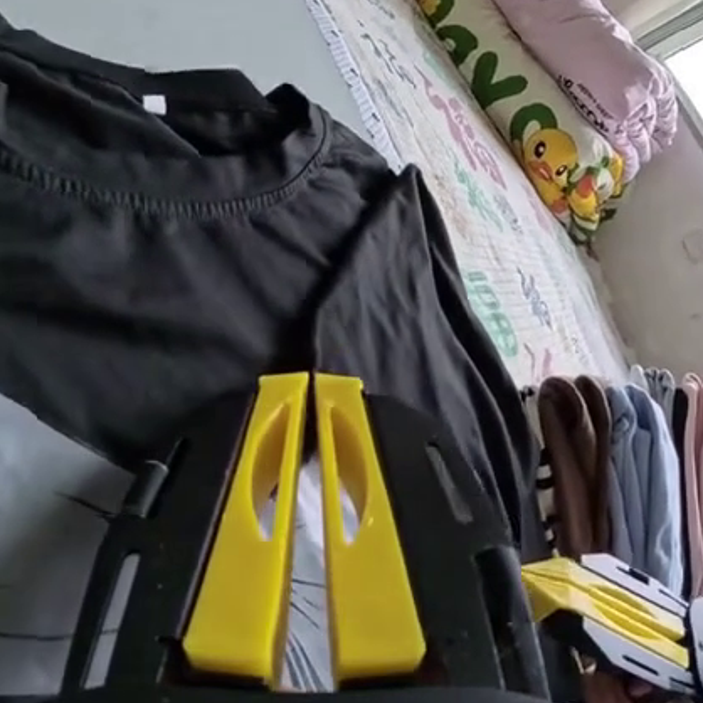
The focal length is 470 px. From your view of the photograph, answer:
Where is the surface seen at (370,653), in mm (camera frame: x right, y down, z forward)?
(3, 43, 59)

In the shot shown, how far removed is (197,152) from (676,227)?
1.823 meters

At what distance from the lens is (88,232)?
154 millimetres

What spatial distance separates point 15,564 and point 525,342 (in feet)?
1.720

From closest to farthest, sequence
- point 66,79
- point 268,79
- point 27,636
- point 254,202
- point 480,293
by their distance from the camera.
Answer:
point 27,636 < point 66,79 < point 254,202 < point 268,79 < point 480,293

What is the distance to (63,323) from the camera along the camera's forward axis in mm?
137

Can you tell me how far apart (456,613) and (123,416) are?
0.120 meters

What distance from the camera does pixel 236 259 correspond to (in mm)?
210

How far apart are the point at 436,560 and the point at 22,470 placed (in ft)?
0.387

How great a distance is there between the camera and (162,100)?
208 mm

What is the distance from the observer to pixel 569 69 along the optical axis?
103.8cm

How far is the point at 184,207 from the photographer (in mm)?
196

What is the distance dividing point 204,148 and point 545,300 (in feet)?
1.953

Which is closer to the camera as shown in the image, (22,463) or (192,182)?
(22,463)

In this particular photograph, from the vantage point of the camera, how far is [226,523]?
0.257ft

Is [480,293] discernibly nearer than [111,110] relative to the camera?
No

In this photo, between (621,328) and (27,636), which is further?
(621,328)

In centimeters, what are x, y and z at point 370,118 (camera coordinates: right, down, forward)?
(2.2, -23.5, 44.5)

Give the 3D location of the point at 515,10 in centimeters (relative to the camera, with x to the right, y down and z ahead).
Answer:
(48.4, -96.9, 110.8)

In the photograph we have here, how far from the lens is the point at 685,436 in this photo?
0.759m

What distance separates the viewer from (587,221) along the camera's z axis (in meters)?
1.336

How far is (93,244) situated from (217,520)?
12.4 centimetres

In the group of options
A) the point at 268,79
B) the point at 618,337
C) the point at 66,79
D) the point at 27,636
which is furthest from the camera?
the point at 618,337
